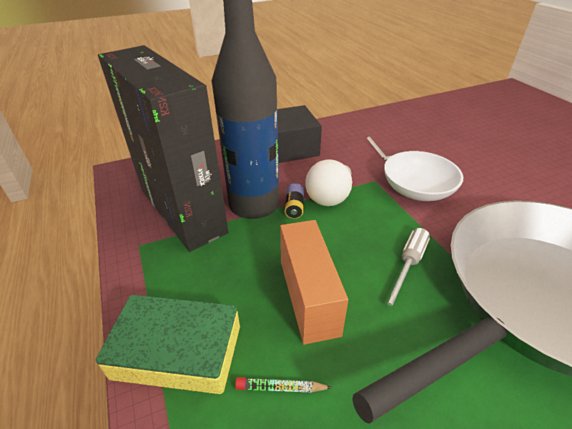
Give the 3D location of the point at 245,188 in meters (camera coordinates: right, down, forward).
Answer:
(-0.054, -0.035, 0.492)

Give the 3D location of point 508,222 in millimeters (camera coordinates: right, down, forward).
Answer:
(292, 11, 485)

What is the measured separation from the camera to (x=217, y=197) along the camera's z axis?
45.7cm

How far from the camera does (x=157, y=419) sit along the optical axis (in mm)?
328

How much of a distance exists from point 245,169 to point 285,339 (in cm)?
21.3

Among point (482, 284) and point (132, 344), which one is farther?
point (482, 284)

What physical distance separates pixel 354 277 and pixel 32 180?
177.3 cm

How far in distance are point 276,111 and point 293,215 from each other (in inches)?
5.79

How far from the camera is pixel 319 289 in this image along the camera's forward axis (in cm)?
35.2

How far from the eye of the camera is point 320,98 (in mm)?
2347

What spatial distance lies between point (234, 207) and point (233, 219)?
0.054 feet

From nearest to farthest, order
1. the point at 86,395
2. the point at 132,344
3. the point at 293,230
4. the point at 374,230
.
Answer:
1. the point at 132,344
2. the point at 293,230
3. the point at 374,230
4. the point at 86,395

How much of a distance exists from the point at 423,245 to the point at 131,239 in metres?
0.38

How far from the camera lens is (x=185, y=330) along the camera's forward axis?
35.1cm

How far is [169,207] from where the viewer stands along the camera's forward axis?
46.7 cm

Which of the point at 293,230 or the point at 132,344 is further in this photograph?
the point at 293,230

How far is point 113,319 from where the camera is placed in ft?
1.33

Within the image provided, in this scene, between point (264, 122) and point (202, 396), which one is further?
point (264, 122)

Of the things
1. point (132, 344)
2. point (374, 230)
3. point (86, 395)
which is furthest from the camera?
point (86, 395)

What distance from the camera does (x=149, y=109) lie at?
0.36m

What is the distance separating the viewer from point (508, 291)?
42.4 centimetres

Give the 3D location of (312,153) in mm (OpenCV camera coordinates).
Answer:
(45, -106, 645)

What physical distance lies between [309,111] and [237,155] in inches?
9.57
